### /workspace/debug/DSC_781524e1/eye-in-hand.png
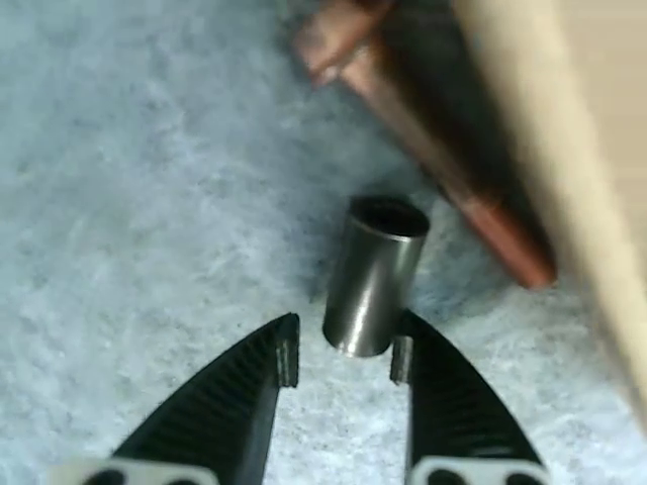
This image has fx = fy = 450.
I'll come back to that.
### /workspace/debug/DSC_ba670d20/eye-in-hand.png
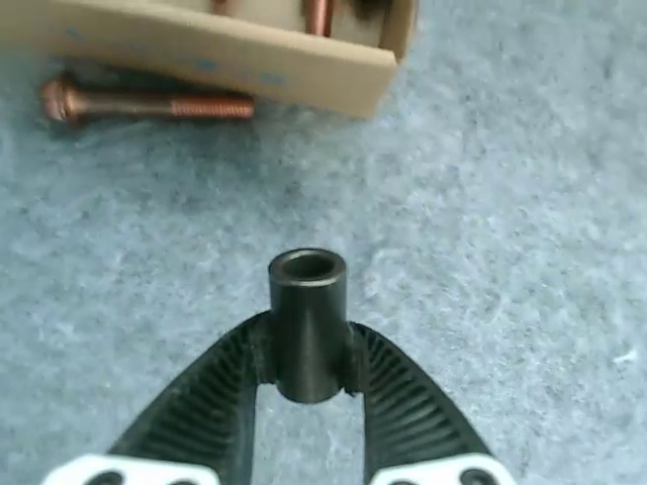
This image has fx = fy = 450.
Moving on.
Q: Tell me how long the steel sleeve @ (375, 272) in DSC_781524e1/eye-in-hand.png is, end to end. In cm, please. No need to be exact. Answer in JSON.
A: {"estimate_cm": 4}
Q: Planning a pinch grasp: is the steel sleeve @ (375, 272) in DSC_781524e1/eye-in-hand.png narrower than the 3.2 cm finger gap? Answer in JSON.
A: {"estimate": true}
